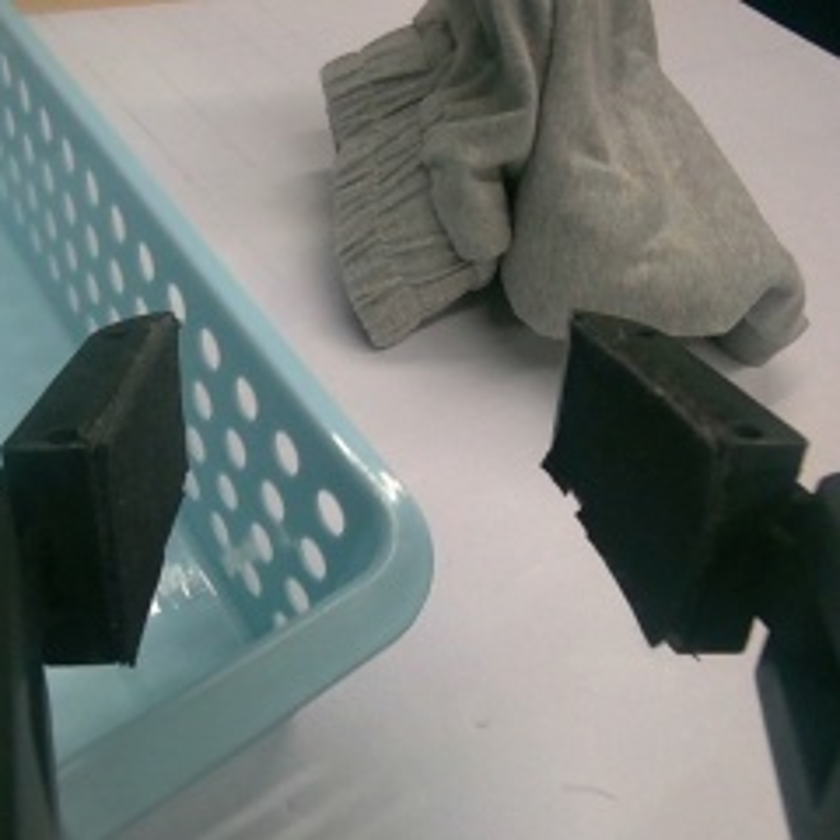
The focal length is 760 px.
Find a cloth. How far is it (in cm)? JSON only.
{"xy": [589, 173], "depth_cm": 22.4}
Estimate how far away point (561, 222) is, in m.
0.23
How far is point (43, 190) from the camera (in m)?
0.22
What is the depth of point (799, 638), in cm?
7.2
